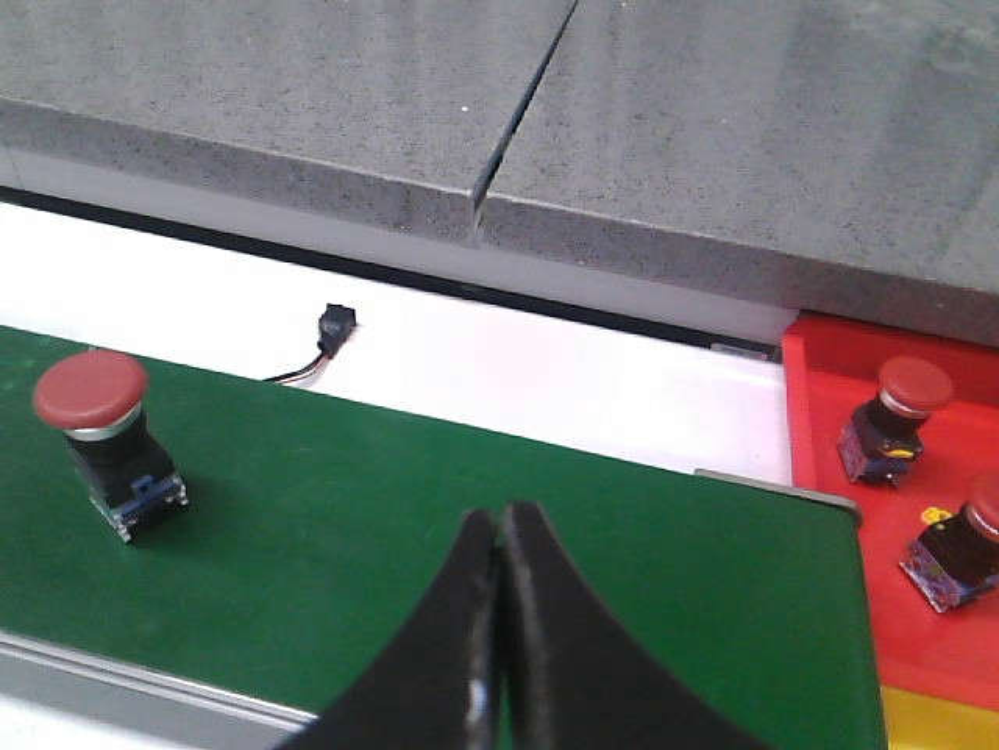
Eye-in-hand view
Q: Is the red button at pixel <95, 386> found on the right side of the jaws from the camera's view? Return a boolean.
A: False
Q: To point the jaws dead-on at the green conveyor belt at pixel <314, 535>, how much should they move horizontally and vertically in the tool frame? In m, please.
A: Left 0.082m; down 0.117m
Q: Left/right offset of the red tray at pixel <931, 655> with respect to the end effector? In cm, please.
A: Right 21.1cm
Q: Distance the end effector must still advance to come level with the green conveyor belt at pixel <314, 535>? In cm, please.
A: 18.5cm
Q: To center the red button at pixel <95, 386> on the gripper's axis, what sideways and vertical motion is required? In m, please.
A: Left 0.150m; down 0.038m
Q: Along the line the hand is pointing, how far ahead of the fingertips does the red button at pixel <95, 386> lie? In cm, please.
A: 16.2cm
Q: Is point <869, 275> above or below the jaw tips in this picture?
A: Above
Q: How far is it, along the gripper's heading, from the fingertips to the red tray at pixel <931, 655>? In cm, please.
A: 21.1cm
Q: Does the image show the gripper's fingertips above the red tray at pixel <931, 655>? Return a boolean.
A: True
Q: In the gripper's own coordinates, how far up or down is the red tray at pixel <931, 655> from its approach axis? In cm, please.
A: Down 20.1cm
